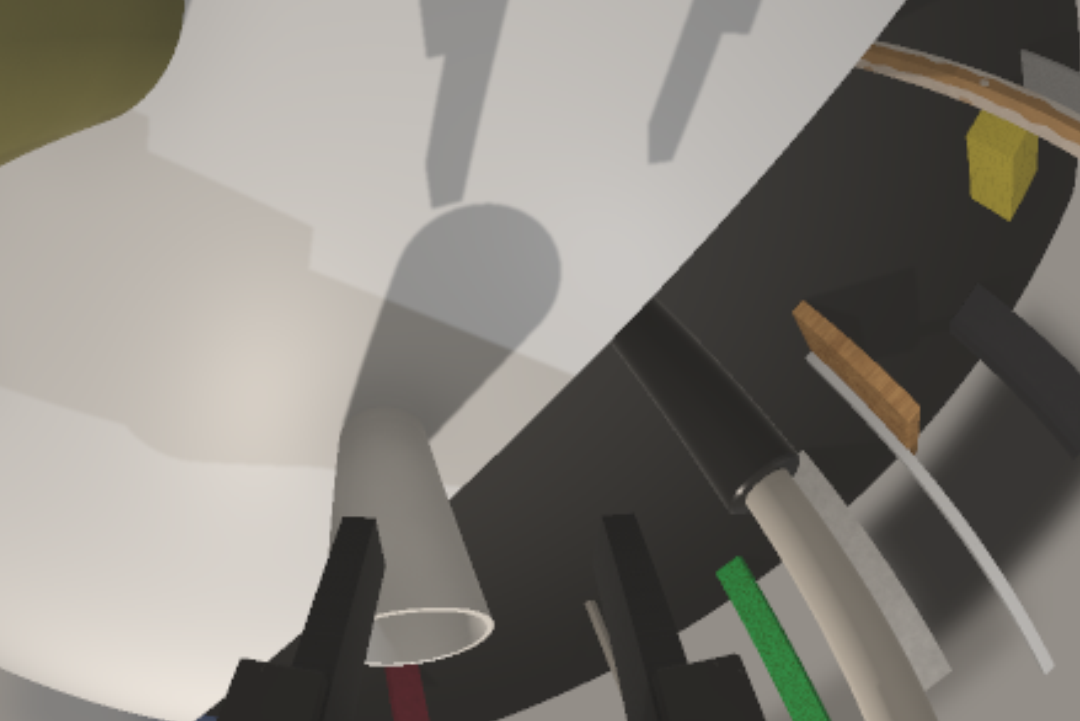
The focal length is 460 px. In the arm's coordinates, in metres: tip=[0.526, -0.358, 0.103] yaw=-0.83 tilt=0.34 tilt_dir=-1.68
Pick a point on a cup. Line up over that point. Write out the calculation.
Cup: at (412, 540)
Spot straight below the gripper: (435, 347)
Gap right in the picture ≈ -0.025 m
Gap up in the picture ≈ -0.026 m
Picture right, in the arm's axes = (cos(yaw), sin(yaw)) = (cos(-0.83), sin(-0.83)) = (0.675, -0.738)
Picture up, in the arm's axes = (-sin(yaw), cos(yaw)) = (0.738, 0.675)
Move = gap right × picture right + gap up × picture up = -0.025 × (0.675, -0.738) + (-0.026) × (0.738, 0.675) = (-0.036, 0.001) m
Target = tip + move = (0.526, -0.358) + (-0.036, 0.001) = (0.490, -0.357) m
Length of the move = √((-0.036)² + 0.001²) = 0.036 m
Lined up already (within 0.02 m)? 0.036 ≥ 0.02, so no
